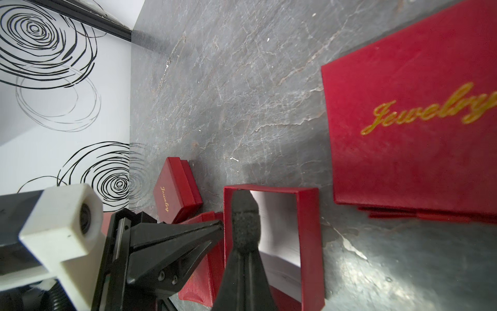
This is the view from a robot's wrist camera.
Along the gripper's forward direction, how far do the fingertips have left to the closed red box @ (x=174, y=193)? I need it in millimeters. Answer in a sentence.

Depth-wise, along the approach, the closed red box @ (x=174, y=193) lies in front of the fingers by 133 millimeters.

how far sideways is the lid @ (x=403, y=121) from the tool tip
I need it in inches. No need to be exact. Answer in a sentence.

The side-to-side move that centers the gripper on the lid @ (x=403, y=121) is 3 inches right.

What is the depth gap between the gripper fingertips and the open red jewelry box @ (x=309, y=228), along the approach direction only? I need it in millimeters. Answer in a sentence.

Depth-wise, along the approach, the open red jewelry box @ (x=309, y=228) lies in front of the fingers by 25 millimeters.

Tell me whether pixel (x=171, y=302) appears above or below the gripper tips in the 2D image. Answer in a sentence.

Pixel (x=171, y=302) appears below the gripper tips in the 2D image.

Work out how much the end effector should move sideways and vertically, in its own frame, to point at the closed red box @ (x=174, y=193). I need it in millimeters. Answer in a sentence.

The in-plane displacement from the gripper axis to the closed red box @ (x=174, y=193) amounts to 99 millimeters left and 67 millimeters down.

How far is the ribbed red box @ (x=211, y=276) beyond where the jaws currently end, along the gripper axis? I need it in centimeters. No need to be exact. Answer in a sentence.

Ignoring sideways offset, the ribbed red box @ (x=211, y=276) is ahead of the fingertips along the tool axis by 4 centimeters.

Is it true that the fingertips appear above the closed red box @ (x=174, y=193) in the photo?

No.

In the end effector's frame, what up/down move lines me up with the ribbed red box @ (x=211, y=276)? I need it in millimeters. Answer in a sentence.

The TCP, moving up or down in the gripper frame to center on the ribbed red box @ (x=211, y=276), needs to go 93 millimeters down.

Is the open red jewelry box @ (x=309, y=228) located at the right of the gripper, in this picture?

Yes.

